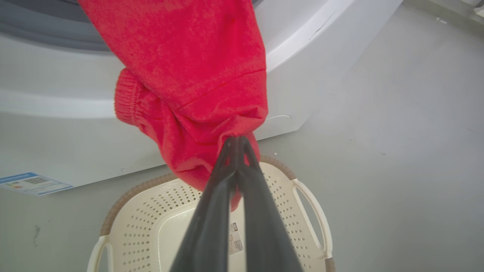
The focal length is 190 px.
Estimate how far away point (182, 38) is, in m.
0.145
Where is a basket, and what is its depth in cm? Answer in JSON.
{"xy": [146, 221], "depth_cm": 34.5}
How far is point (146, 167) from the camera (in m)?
0.404
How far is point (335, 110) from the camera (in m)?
0.598
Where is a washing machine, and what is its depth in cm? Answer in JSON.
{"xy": [68, 144], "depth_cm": 24.6}
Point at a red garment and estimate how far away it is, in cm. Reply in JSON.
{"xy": [185, 42], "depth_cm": 14.6}
